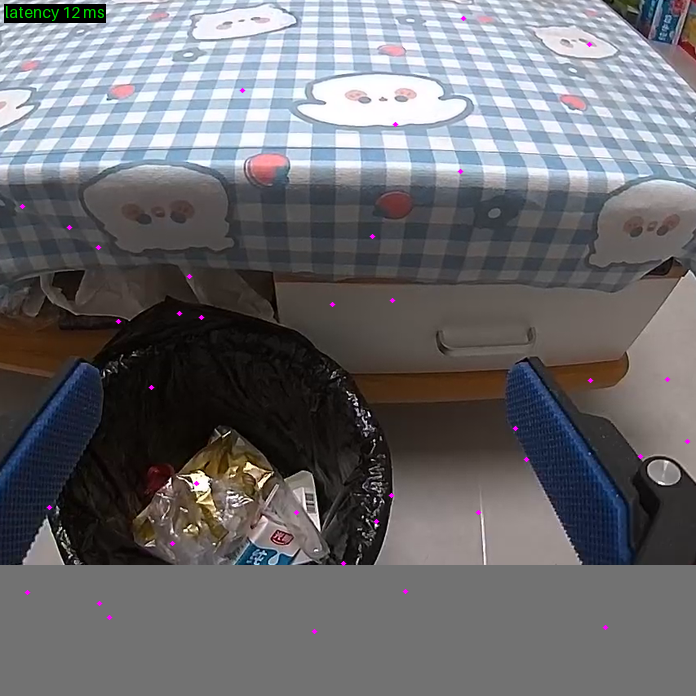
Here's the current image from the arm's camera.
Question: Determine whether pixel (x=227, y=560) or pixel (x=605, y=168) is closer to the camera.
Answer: pixel (x=605, y=168)

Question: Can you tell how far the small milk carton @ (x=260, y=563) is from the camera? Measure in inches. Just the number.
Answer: 18.8

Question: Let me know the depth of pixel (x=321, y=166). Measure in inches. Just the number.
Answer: 11.4

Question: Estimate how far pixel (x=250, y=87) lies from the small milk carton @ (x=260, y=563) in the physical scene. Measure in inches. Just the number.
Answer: 18.5

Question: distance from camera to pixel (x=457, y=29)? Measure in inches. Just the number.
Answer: 17.0

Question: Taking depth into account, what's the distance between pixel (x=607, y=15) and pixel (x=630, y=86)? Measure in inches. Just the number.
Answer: 8.5

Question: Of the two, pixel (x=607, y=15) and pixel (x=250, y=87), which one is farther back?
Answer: pixel (x=607, y=15)

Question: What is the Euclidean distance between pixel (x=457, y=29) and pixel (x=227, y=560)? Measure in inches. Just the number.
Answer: 21.7

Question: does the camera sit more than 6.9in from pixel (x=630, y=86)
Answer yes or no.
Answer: yes

